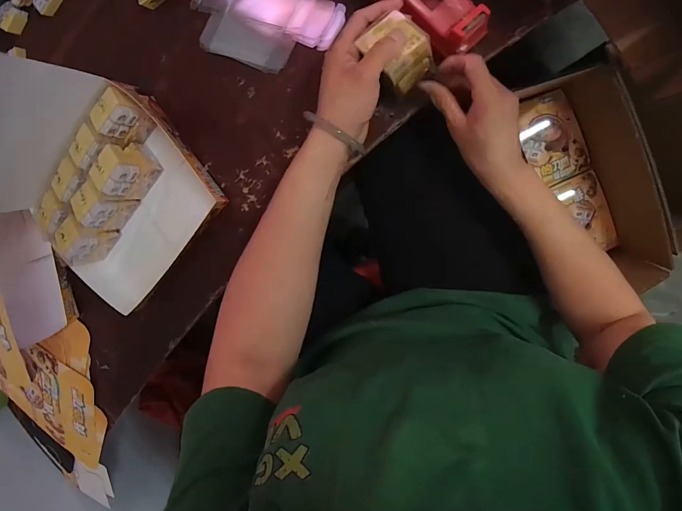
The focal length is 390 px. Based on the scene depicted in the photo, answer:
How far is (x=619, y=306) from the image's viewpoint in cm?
32.4

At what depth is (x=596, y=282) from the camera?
328mm

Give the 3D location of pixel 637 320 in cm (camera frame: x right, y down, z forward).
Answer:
(30.9, 7.0, 32.6)

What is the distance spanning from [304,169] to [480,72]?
0.582 ft

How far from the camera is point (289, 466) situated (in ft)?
0.686

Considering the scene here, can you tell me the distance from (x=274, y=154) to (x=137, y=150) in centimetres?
17.5

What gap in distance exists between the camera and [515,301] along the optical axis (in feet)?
1.336

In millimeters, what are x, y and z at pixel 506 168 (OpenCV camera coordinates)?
(152, -84, 339)

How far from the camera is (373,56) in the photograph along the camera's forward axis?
29.6 centimetres

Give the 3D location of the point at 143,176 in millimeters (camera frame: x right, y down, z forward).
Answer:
(-238, -91, 418)

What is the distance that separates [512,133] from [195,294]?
42.2 centimetres

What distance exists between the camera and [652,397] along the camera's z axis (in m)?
0.185

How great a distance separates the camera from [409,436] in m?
0.212

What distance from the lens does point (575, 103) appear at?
67.3 centimetres

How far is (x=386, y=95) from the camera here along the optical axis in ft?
1.286
